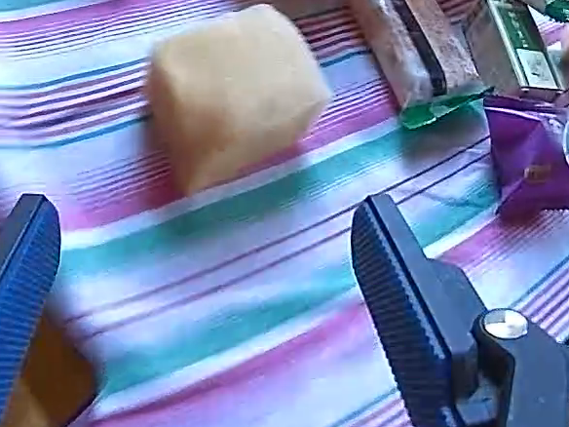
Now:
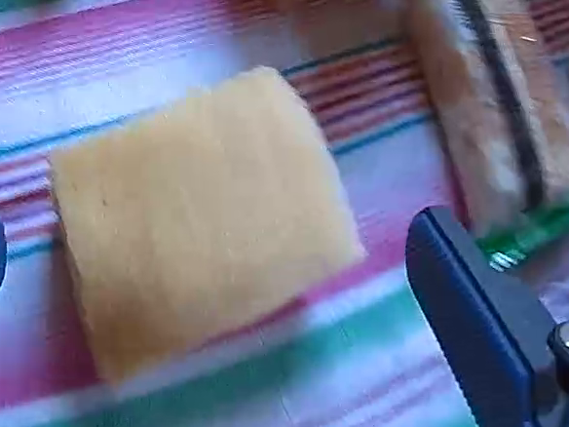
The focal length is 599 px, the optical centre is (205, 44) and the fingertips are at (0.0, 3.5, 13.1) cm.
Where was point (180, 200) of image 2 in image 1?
[232, 68]
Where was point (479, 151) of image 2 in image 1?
[398, 60]
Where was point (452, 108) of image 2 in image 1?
[378, 39]
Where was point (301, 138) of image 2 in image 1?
[294, 41]
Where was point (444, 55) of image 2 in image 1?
[370, 10]
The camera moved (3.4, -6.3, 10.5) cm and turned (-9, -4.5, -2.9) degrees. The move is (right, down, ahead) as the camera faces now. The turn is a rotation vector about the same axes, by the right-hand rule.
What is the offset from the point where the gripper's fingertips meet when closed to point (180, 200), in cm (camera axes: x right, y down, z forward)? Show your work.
Same point in image 1: (232, 68)
Lens distortion: small
Without the rotation = (232, 68) rotated by (9, 4.5, 2.9) degrees = (281, -24)
Disparity in y = -24 - 200 = -224 px
Pixels from centre = -24 - 44 = -68 px
Depth = (focal length * move down - pixels from centre * move ahead) / disparity = (599 * (-6.3) - (-68) * 10.5) / (-224) = (-3773.7 - (-714)) / (-224) = -3059.7 / (-224) = 13.7 cm
Right of the camera = (x - centre x) * depth / focal length = (180 - 205) * 13.7 / 599 = -0.6 cm
Down from the camera = (y - centre y) * depth / focal length = (200 - 44) * 13.7 / 599 = 3.6 cm
Offset = (right, down, depth) - fingertips = (-0.6, 3.6, 13.7) - (0.0, 3.5, 13.1) = (-0.6, 0.1, 0.6) cm
Between the fingers? maybe
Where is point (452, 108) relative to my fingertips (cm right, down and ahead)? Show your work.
Same point in image 1: (378, 39)
Lens distortion: significant, but it mostly cancels in the depth
Without the rotation = (378, 39) rotated by (9, 4.5, 2.9) degrees = (435, -47)
Disparity in y = -47 - 108 = -155 px
Pixels from centre = -47 - 44 = -91 px
Depth = (focal length * move down - pixels from centre * move ahead) / disparity = (599 * (-6.3) - (-91) * 10.5) / (-155) = (-3773.7 - (-955.5)) / (-155) = -2818.2 / (-155) = 18.2 cm
Right of the camera ~ 8.0 cm
Down from the camera ~ 2.1 cm
Offset = (right, down, depth) - fingertips = (8.0, 2.1, 18.2) - (0.0, 3.5, 13.1) = (8.0, -1.4, 5.1) cm
Between the fingers? no
